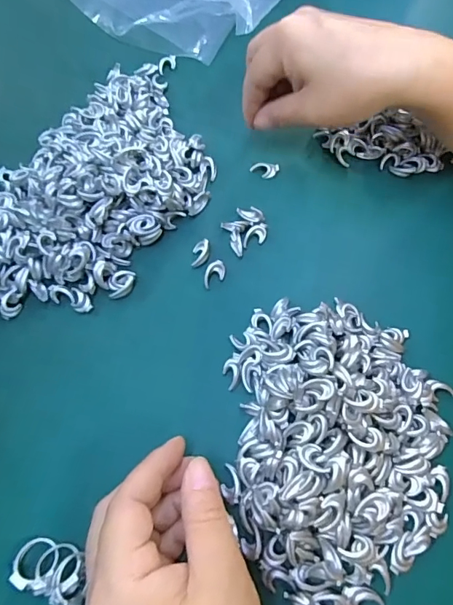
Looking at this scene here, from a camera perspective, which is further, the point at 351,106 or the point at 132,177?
the point at 132,177

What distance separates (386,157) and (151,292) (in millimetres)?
196

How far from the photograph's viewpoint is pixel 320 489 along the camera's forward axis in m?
0.241

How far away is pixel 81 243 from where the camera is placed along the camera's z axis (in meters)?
0.311

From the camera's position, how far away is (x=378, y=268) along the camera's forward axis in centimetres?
28.6

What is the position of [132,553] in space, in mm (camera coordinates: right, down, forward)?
(-36, 102, 206)

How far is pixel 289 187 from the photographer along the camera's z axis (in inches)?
12.49

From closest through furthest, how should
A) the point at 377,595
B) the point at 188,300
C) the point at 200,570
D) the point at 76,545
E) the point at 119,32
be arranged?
the point at 200,570 → the point at 377,595 → the point at 76,545 → the point at 188,300 → the point at 119,32

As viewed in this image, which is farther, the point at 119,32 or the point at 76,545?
the point at 119,32

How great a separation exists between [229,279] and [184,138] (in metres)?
0.123

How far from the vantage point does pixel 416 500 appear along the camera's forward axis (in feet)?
0.784

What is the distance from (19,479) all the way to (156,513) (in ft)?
0.297

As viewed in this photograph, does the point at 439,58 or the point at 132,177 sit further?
the point at 132,177

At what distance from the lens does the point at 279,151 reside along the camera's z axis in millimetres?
327

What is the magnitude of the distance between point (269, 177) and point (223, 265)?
3.10 inches

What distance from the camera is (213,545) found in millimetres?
214

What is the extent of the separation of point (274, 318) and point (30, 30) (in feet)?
1.194

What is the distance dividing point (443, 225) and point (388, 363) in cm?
10.9

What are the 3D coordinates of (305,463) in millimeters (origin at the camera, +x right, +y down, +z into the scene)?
(45, 83, 244)

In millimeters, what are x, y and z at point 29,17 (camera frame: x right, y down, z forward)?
(-183, -273, 421)

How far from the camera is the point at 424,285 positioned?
278 millimetres

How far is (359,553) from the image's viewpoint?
9.09 inches

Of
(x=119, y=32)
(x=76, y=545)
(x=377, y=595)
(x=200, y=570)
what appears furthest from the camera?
(x=119, y=32)
